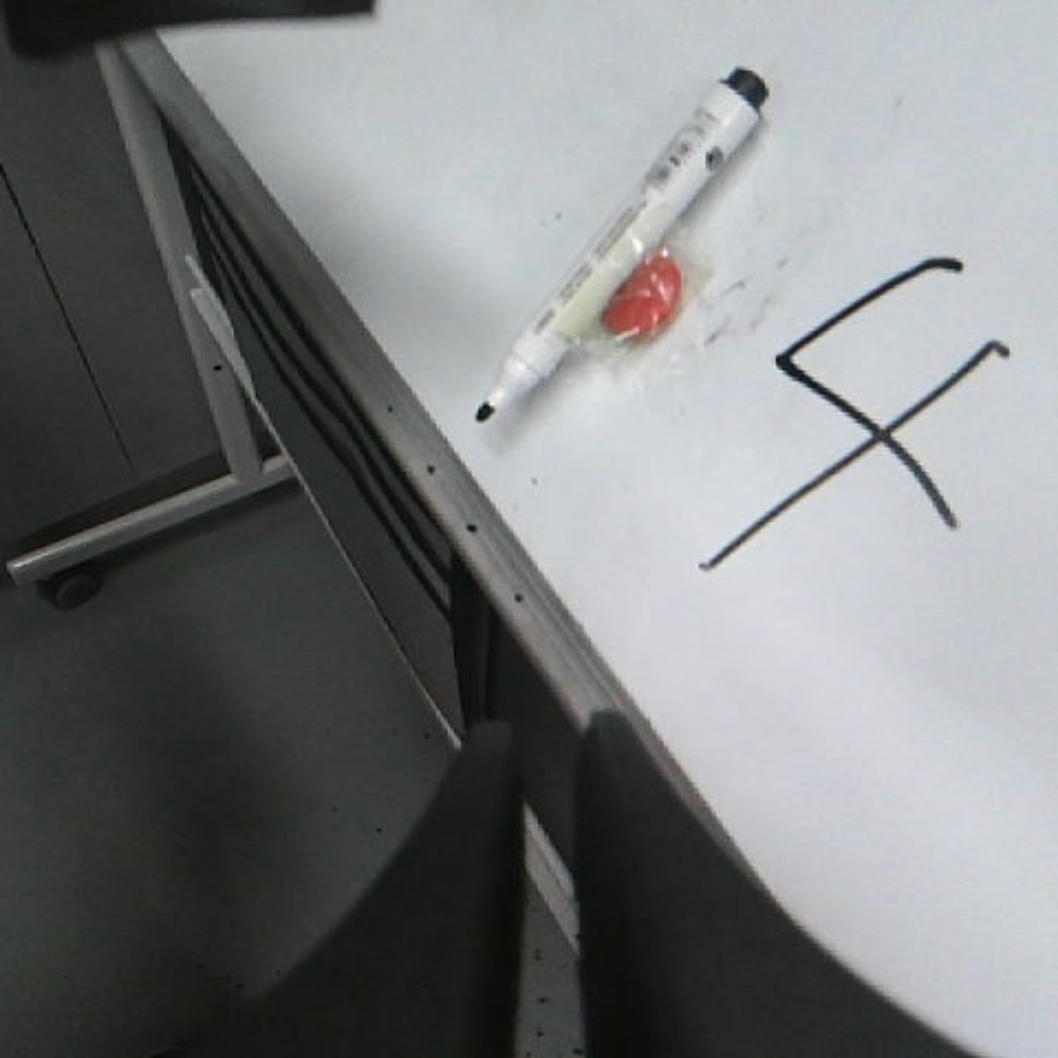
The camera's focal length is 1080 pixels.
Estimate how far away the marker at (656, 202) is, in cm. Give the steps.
Real size ≈ 12.9 cm
Edge pixels: (480, 420), (758, 78)
Size in pixels = √((758 - 480)² + (420 - 78)²) = 441 px
Distance from the camera = focal length × real size / size in pixels = 1080 × 12.9 / 441 = 31.6 cm
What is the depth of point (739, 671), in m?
0.300
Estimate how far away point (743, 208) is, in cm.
32.4
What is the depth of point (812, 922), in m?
0.276
